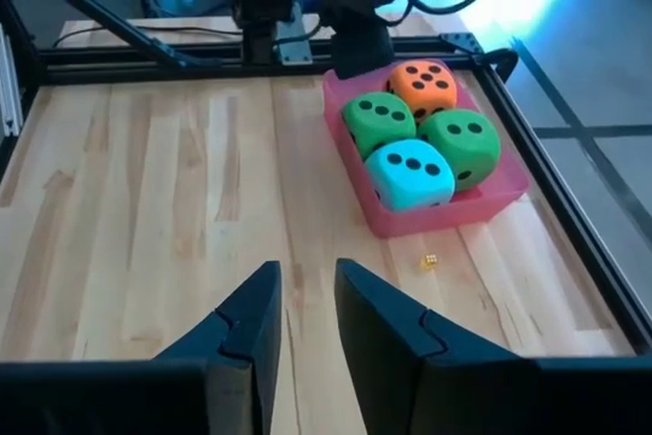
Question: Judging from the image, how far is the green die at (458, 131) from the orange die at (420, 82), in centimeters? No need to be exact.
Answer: 9 cm

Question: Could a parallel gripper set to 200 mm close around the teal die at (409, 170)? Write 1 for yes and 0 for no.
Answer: 1

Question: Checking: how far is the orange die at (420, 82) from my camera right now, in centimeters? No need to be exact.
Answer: 52 cm

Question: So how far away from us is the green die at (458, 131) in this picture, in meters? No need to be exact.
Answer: 0.48 m

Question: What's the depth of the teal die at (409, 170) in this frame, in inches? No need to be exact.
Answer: 17 in

